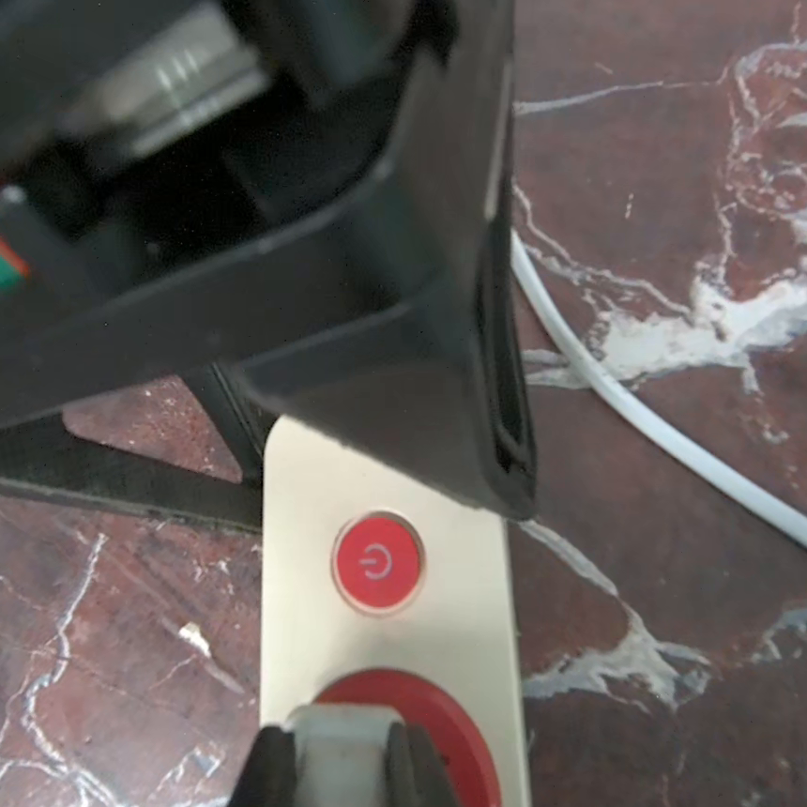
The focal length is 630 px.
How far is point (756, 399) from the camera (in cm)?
14.3
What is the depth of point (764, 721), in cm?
12.8
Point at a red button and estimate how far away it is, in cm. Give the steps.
Pixel: (376, 552)
Edge pixels: (346, 594), (411, 529)
Size in pixels = √((411 − 346)² + (594 − 529)²) = 92 px
Real size ≈ 1.6 cm
Depth = focal length × real size ÷ size in pixels = 630 × 1.6 ÷ 92 = 11.0 cm
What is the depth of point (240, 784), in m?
0.075
